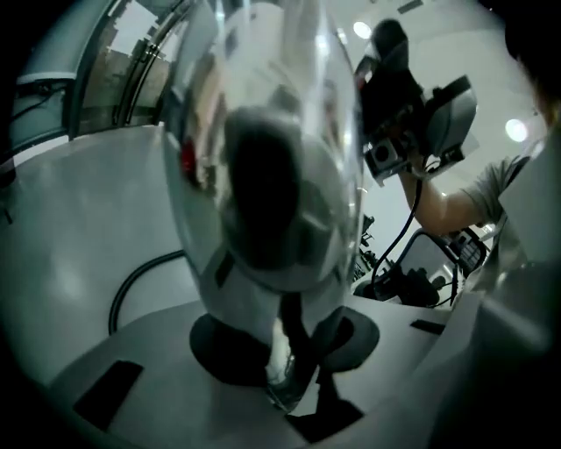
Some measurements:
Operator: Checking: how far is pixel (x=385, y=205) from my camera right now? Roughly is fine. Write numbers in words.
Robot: Thirteen feet
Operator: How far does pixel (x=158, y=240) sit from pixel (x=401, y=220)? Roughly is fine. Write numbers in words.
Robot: Eighteen feet
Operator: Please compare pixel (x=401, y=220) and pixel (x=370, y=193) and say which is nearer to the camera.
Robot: Pixel (x=401, y=220)
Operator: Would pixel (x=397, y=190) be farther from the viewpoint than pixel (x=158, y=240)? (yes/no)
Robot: Yes
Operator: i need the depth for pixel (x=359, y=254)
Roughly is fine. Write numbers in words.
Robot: Thirteen feet
